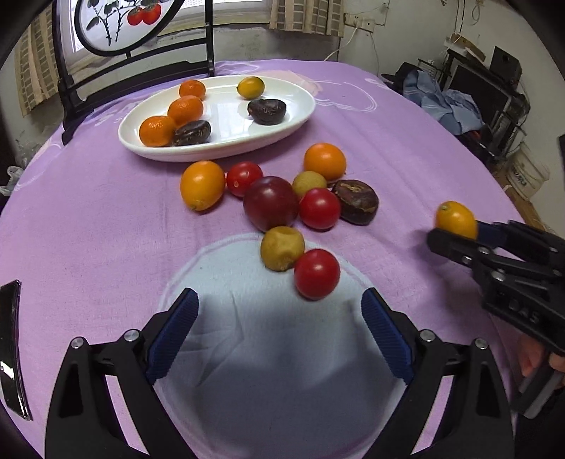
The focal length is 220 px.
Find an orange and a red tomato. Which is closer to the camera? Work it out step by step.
Orange: pixel (322, 158), depth: about 17.3 cm
Red tomato: pixel (316, 270), depth: about 11.7 cm
Depths: 11.7 < 17.3
Closer: red tomato
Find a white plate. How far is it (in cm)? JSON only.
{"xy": [240, 141], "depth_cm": 16.6}
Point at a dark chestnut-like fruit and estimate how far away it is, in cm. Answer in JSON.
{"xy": [269, 112], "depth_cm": 22.4}
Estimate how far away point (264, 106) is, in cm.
22.4
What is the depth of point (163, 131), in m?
0.186
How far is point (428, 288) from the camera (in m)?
0.137
